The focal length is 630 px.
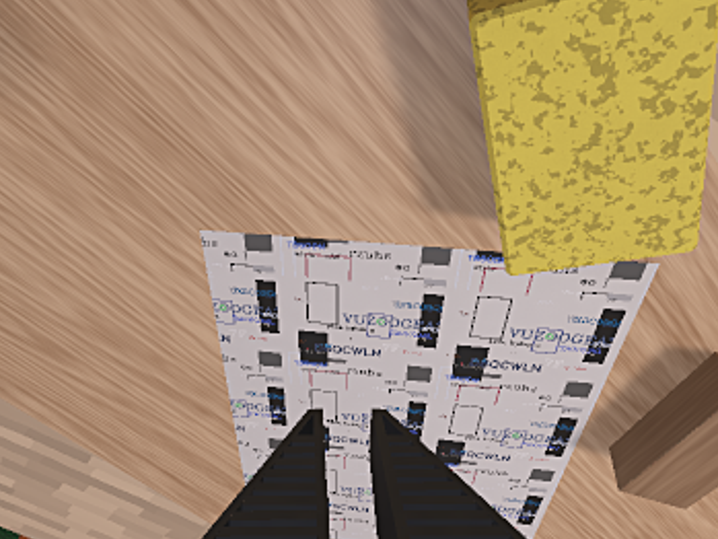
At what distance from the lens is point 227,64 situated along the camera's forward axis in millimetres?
246

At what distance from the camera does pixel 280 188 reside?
0.919 feet

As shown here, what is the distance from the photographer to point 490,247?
0.291 metres

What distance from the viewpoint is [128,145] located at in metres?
0.273

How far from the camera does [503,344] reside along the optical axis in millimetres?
329

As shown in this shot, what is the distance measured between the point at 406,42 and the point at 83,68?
0.427 ft

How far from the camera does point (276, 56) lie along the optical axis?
243mm

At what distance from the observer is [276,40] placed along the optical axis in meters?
0.239

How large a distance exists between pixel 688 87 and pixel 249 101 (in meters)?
0.154

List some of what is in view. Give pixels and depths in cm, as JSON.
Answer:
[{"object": "sponge", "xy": [599, 95], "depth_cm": 20.4}, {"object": "block", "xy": [708, 430], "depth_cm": 31.3}]

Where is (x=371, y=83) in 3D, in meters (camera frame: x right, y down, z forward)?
(0.004, -0.071, 0.246)

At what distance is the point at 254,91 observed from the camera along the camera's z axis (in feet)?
0.828

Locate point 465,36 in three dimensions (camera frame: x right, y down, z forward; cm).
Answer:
(3.7, -8.3, 23.3)
